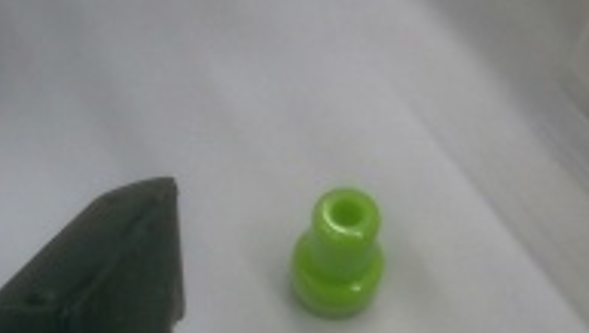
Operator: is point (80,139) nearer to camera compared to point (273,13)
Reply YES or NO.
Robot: YES
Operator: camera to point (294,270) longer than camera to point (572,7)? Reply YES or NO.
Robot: NO
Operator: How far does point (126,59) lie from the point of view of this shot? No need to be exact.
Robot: 0.25 meters
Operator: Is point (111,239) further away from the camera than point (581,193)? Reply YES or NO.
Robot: NO
